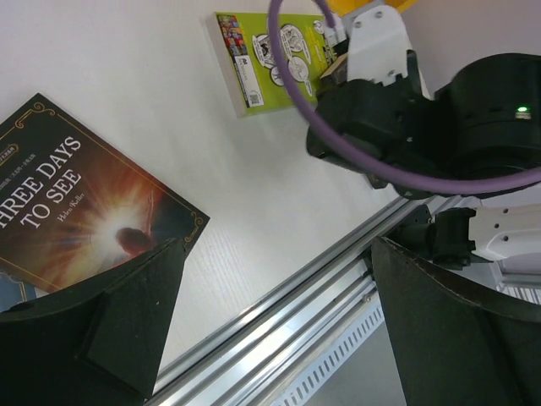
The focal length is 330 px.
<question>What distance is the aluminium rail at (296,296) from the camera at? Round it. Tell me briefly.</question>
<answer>Maybe 18 inches.</answer>
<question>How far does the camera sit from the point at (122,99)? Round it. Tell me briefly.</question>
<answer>Looks like 14 inches.</answer>
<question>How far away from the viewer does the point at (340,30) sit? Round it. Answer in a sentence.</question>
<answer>The camera is 12 inches from the point at (340,30).</answer>
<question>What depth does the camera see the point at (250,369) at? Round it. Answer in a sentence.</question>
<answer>The depth is 16 inches.</answer>
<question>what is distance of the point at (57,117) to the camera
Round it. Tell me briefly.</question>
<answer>Roughly 12 inches.</answer>
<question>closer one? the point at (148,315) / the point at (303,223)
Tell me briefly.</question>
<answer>The point at (148,315), I think.</answer>
